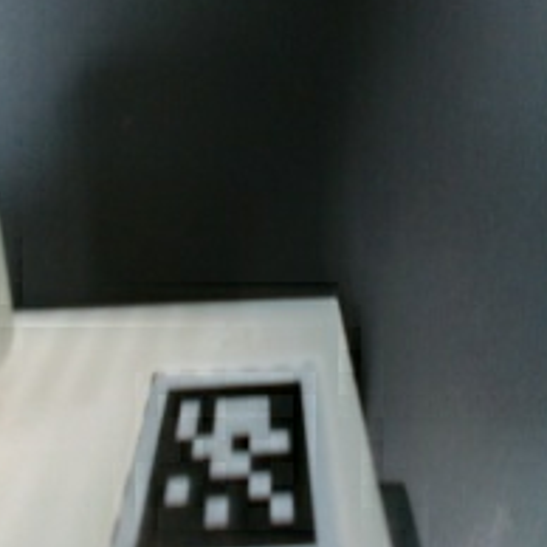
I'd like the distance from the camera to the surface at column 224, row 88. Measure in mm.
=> 74 millimeters
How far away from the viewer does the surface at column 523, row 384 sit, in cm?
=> 8.7 centimeters
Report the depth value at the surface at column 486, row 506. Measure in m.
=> 0.092 meters
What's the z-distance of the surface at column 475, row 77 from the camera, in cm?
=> 7.4 centimeters
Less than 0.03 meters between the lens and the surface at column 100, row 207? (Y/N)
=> N
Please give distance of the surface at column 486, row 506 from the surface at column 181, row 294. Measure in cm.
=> 6.7 centimeters
